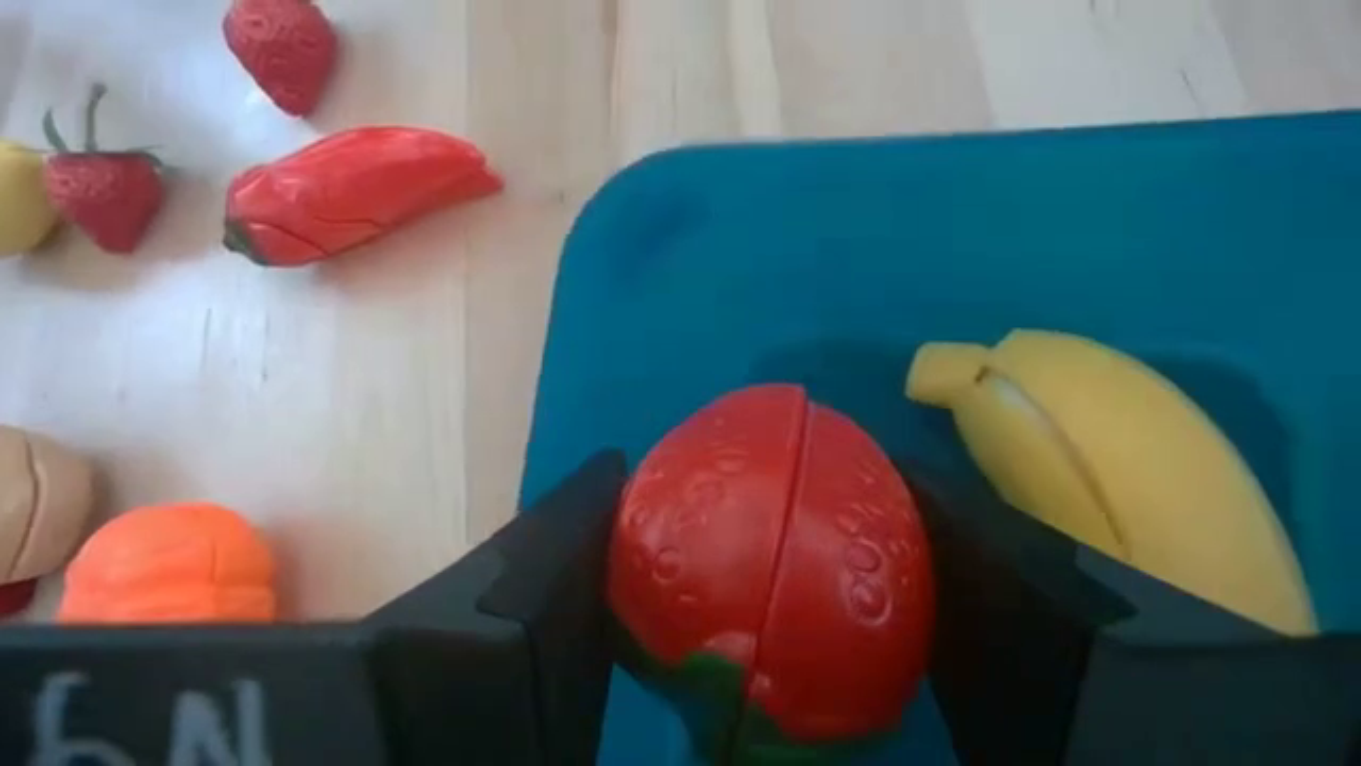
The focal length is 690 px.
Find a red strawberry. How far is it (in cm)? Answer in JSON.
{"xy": [107, 190], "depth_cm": 22.8}
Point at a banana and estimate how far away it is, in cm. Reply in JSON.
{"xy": [1098, 447], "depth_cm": 10.8}
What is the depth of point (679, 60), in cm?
18.9
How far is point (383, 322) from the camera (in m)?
0.202
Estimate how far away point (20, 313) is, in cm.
26.3
